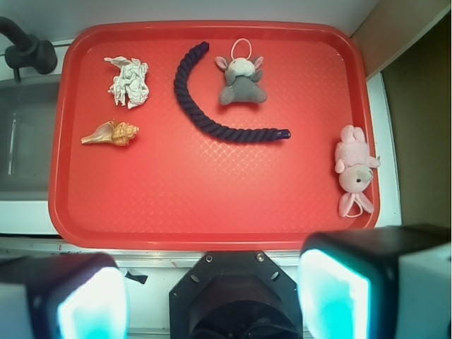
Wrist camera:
Query: the red tray how wide
In cm, please. Roughly is fine.
Result: 42
Query: Measure the red tray near (212, 212) to the white paper near (128, 82), straight line. In cm, please. Roughly is fine.
Result: 20
Query: Any idea how far the tan seashell near (111, 133) is from the pink plush near (354, 169)? In cm, please. Roughly is fine.
Result: 31
